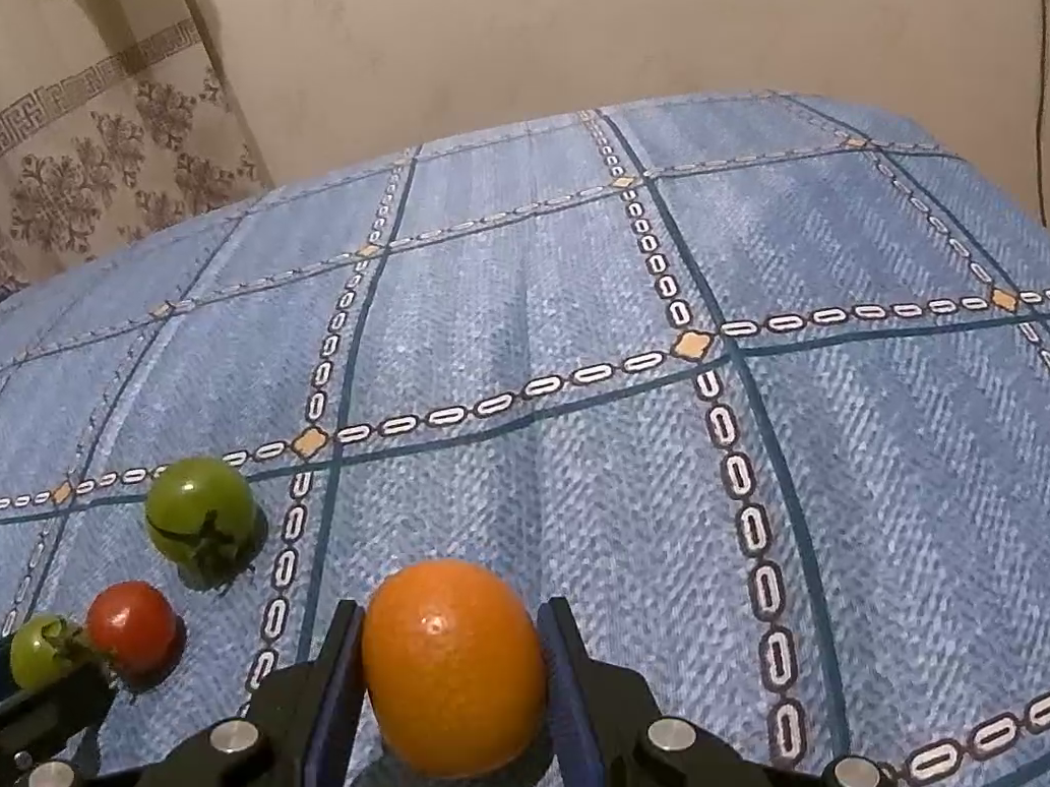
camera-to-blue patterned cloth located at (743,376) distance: 6in
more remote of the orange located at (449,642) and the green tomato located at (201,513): the green tomato
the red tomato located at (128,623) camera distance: 6in
